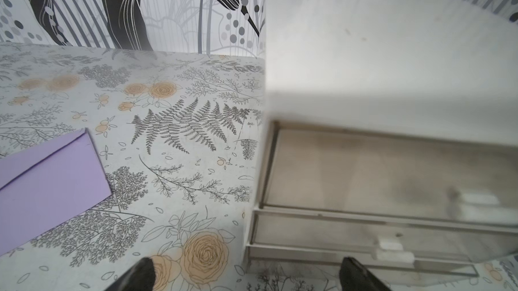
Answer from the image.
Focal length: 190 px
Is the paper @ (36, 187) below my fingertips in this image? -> no
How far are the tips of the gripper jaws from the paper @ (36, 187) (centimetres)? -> 22.6 centimetres
